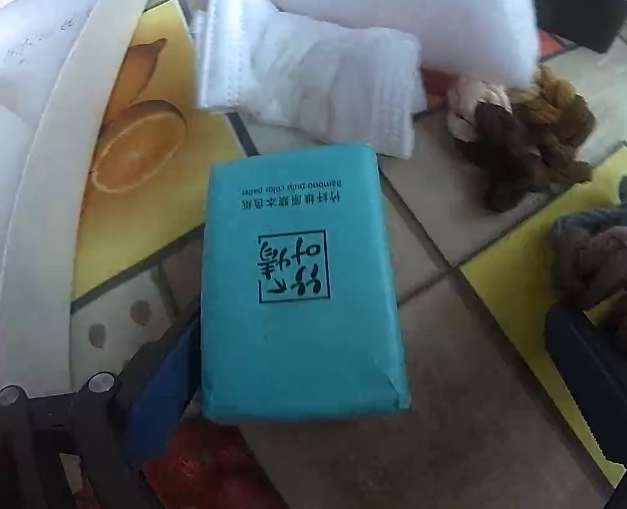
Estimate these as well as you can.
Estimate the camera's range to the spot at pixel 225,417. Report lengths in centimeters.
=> I'd estimate 8.6 cm.
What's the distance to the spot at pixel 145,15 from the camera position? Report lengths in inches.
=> It's 7.4 in away.
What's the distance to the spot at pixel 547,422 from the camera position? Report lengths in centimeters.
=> 9.6 cm, roughly.
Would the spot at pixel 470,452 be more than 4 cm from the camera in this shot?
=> Yes.
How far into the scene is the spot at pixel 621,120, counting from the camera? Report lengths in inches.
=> The spot at pixel 621,120 sits about 4.9 in away.
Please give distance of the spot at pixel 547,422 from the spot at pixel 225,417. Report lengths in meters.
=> I'd say 0.093 m.
